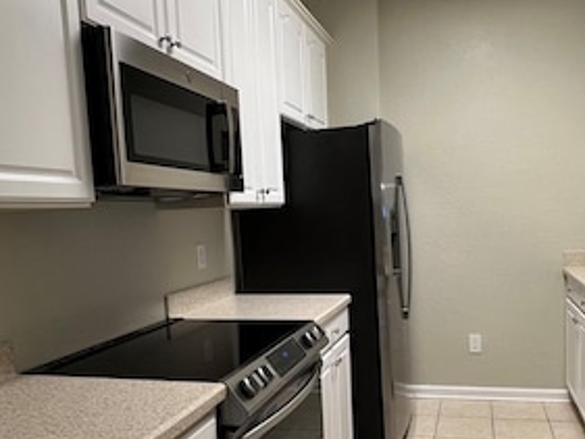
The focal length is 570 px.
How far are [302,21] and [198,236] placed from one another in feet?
4.47

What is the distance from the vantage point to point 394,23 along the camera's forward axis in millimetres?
3722

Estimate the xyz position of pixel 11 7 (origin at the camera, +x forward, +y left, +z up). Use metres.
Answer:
(1.28, 0.56, 0.42)

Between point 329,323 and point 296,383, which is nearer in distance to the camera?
point 296,383

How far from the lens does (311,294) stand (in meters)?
2.81

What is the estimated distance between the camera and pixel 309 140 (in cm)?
284

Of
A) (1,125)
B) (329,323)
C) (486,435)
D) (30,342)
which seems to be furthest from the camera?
(486,435)

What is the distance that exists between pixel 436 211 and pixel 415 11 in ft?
4.19

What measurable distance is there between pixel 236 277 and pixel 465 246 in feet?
5.04

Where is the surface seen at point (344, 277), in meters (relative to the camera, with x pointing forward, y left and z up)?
(2.76, -0.27, -0.30)

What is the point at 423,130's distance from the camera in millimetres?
3694

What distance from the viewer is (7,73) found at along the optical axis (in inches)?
49.8

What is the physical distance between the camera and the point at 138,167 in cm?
155

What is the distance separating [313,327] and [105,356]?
2.30 ft

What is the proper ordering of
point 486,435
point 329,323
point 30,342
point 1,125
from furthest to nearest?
point 486,435
point 329,323
point 30,342
point 1,125

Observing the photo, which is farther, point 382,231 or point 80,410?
point 382,231

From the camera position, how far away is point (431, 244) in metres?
3.66

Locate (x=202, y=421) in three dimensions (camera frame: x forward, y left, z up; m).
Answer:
(1.31, 0.20, -0.47)

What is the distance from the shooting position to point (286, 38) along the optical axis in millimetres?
2937

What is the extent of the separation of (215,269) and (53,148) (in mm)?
1502

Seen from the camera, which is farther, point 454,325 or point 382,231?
point 454,325

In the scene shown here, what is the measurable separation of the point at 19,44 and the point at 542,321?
3.21 metres

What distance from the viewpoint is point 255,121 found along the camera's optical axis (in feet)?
8.25
